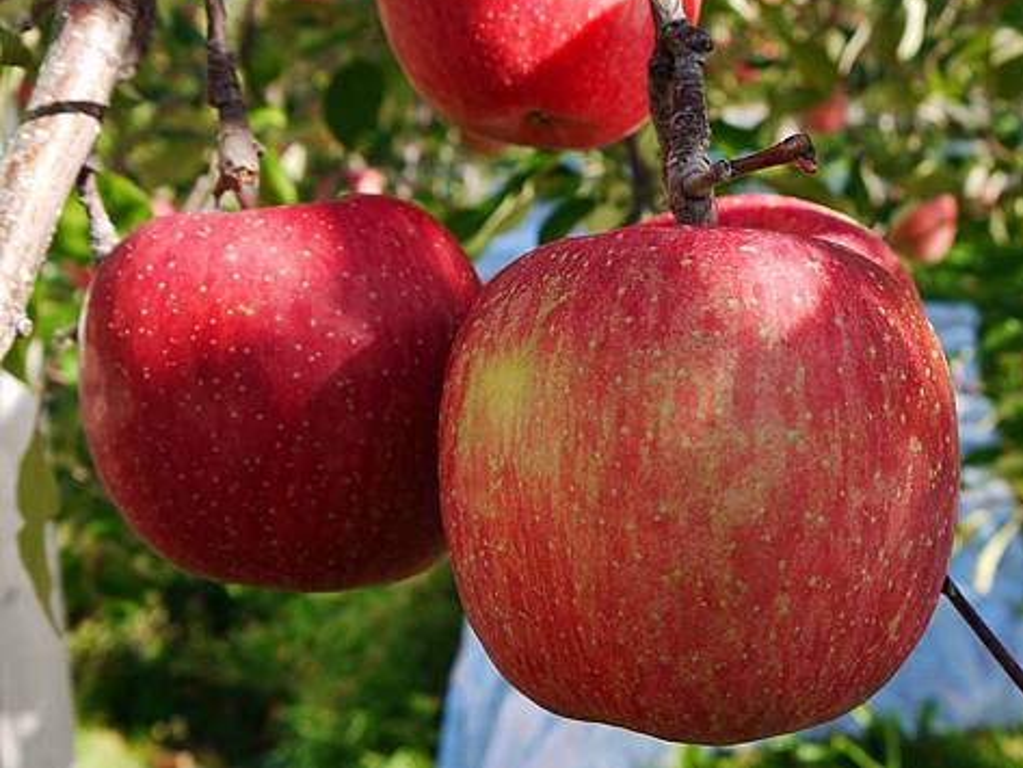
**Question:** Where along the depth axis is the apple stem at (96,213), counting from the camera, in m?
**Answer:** 0.482 m.

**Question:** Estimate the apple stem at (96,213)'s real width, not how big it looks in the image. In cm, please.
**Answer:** Somewhere near 0.5 cm.

